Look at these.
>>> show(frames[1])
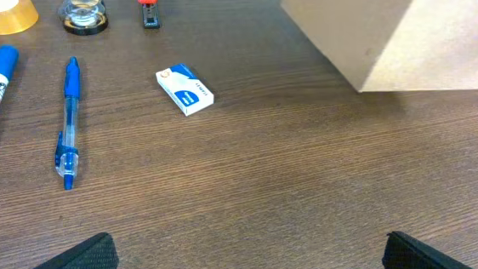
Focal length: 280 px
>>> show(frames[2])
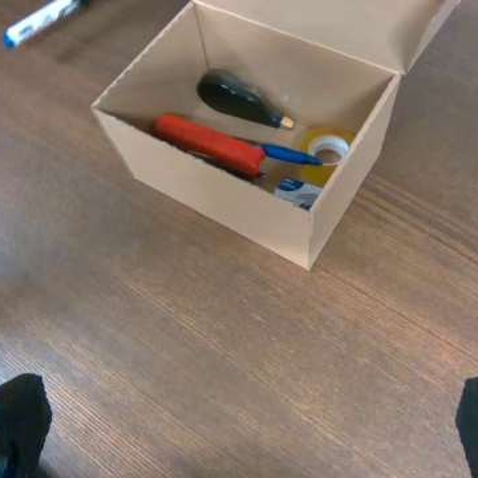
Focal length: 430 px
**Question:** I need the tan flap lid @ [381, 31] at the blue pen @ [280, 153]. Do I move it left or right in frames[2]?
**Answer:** left

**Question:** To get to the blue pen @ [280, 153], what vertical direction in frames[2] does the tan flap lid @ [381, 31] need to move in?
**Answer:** down

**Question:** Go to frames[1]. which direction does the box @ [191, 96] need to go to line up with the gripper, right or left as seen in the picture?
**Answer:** right

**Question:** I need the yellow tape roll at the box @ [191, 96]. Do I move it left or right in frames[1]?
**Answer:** right

